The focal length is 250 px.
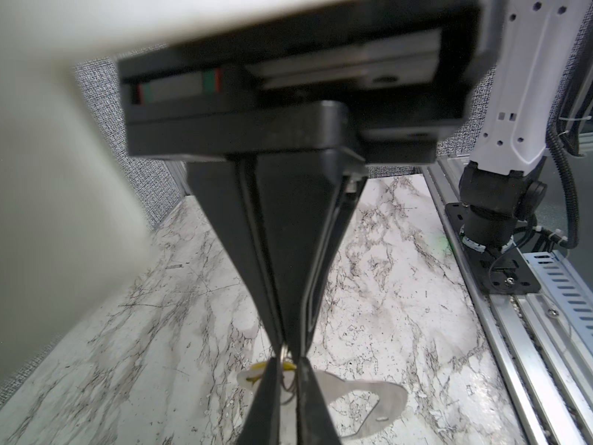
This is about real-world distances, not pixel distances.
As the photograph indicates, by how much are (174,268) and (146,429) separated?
0.955 ft

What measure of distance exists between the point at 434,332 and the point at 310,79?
0.371 meters

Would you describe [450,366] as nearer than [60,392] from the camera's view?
Yes

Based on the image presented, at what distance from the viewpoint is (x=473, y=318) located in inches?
13.48

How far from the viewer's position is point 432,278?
0.401 metres

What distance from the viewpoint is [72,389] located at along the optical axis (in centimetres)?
37.0

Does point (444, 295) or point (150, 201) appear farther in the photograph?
point (150, 201)

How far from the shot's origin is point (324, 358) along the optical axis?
0.338m

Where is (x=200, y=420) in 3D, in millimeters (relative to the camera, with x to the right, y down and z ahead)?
(-124, 237, 307)

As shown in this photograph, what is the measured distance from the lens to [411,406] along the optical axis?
0.280 metres

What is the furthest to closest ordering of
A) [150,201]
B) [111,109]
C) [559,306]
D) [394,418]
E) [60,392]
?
[150,201]
[111,109]
[60,392]
[559,306]
[394,418]

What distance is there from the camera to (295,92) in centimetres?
6.7

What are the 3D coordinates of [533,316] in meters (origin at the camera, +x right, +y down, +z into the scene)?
(0.306, 0.114, 0.331)

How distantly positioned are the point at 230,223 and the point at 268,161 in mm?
24

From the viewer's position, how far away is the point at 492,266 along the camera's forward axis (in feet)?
1.244

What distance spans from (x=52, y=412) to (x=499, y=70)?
0.720m

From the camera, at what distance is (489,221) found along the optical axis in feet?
1.243
